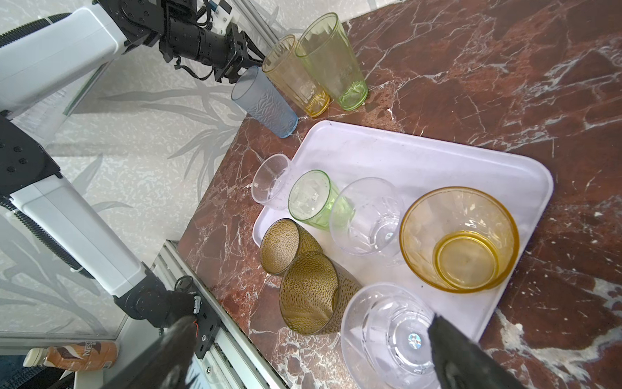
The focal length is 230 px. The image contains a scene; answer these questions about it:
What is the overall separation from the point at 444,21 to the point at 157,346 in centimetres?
55.6

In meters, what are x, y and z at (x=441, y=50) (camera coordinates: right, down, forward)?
(0.219, -0.225, 0.395)

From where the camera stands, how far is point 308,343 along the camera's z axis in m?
0.33

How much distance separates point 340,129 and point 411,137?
0.499 feet

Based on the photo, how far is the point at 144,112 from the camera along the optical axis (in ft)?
2.12

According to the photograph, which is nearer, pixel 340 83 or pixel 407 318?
pixel 407 318

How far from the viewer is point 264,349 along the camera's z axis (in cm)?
36.8

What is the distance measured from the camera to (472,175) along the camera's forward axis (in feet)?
0.94

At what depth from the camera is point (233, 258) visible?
1.658 feet

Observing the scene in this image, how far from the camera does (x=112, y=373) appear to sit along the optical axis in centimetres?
59.0

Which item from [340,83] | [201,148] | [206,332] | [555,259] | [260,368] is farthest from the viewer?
[201,148]

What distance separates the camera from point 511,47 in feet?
1.07

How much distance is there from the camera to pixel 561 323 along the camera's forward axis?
203 mm

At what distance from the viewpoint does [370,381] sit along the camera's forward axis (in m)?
0.20

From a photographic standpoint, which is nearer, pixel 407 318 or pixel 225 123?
pixel 407 318

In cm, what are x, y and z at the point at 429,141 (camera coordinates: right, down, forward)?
(16.4, -6.9, 32.6)

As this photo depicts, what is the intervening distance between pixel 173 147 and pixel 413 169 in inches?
26.78

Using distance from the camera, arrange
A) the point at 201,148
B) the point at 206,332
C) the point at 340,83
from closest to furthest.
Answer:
the point at 340,83 → the point at 206,332 → the point at 201,148

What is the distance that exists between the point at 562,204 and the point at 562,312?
0.10m

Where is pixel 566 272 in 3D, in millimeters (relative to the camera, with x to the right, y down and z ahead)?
(229, 65, 213)

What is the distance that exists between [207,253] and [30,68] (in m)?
0.41

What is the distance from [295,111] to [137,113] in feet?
1.43

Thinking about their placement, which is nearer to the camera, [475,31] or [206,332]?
[475,31]
